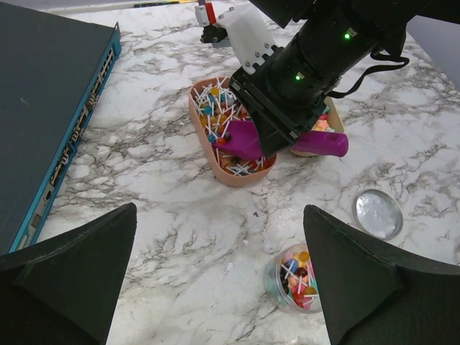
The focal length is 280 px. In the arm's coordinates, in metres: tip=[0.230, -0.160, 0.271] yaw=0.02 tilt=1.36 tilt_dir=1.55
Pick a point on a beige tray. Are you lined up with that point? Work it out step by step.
Beige tray: pixel (227, 179)
Where the gripper would land if it went straight down: (194, 280)
Error right in the image ≈ 0.039 m
Error up in the image ≈ 0.139 m
Image right, in the arm's axes = (cos(yaw), sin(yaw)) = (cos(0.02), sin(0.02)) = (1.000, 0.020)
Image up, in the arm's axes = (-sin(yaw), cos(yaw)) = (-0.020, 1.000)
Move = error right × image right + error up × image up = 0.039 × (1.000, 0.020) + 0.139 × (-0.020, 1.000) = (0.036, 0.140) m
Target = tip + move = (0.230, -0.160) + (0.036, 0.140) = (0.266, -0.020) m
Distance to move = √(0.036² + 0.140²) = 0.145 m
Lined up (within 0.02 m)? 0.145 ≥ 0.02, so no
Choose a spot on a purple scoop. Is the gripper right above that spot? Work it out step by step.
Purple scoop: pixel (243, 145)
Where the gripper would land if it went straight down: (194, 280)
Error right in the image ≈ 0.056 m
Error up in the image ≈ 0.175 m
Image right, in the arm's axes = (cos(yaw), sin(yaw)) = (cos(0.02), sin(0.02)) = (1.000, 0.020)
Image up, in the arm's axes = (-sin(yaw), cos(yaw)) = (-0.020, 1.000)
Move = error right × image right + error up × image up = 0.056 × (1.000, 0.020) + 0.175 × (-0.020, 1.000) = (0.053, 0.176) m
Target = tip + move = (0.230, -0.160) + (0.053, 0.176) = (0.283, 0.016) m
Distance to move = √(0.053² + 0.176²) = 0.184 m
Lined up (within 0.02 m)? 0.184 ≥ 0.02, so no
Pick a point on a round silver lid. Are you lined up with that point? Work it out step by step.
Round silver lid: pixel (377, 213)
Where the gripper would land if it went straight down: (194, 280)
Error right in the image ≈ 0.297 m
Error up in the image ≈ 0.109 m
Image right, in the arm's axes = (cos(yaw), sin(yaw)) = (cos(0.02), sin(0.02)) = (1.000, 0.020)
Image up, in the arm's axes = (-sin(yaw), cos(yaw)) = (-0.020, 1.000)
Move = error right × image right + error up × image up = 0.297 × (1.000, 0.020) + 0.109 × (-0.020, 1.000) = (0.295, 0.115) m
Target = tip + move = (0.230, -0.160) + (0.295, 0.115) = (0.525, -0.045) m
Distance to move = √(0.295² + 0.115²) = 0.317 m
Lined up (within 0.02 m)? 0.317 ≥ 0.02, so no
